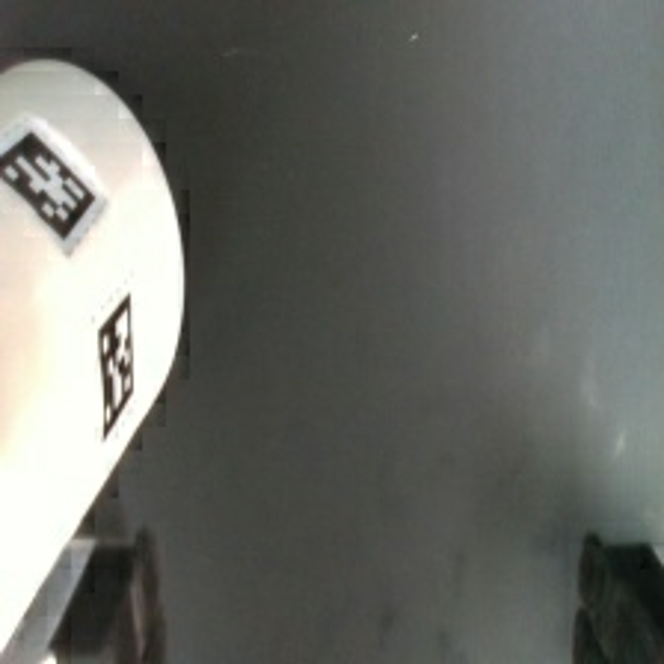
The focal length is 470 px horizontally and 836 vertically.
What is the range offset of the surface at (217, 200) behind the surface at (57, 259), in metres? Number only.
0.067
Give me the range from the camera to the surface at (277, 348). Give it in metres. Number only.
0.203
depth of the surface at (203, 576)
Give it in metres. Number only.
0.222
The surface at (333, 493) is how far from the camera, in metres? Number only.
0.220
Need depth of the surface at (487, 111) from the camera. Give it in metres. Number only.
0.192
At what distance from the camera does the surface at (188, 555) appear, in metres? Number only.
0.219
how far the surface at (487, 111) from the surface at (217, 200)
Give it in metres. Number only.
0.111
